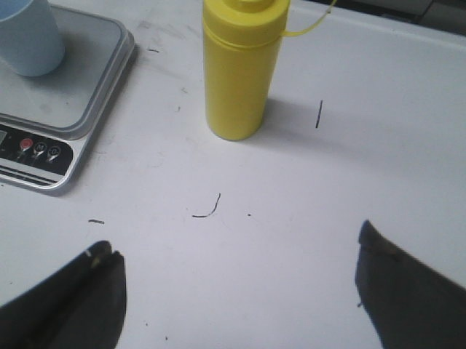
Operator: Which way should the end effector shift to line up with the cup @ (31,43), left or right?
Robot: left
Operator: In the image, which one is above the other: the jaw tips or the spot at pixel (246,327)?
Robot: the jaw tips
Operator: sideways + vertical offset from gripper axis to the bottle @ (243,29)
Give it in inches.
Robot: 0.2 inches to the right / 2.8 inches up
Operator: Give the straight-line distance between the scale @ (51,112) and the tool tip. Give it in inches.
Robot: 11.9 inches
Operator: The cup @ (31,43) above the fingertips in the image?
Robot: yes
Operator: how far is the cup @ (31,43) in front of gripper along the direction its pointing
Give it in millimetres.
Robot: 235 millimetres
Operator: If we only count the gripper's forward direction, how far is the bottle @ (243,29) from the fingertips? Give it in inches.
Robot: 6.4 inches
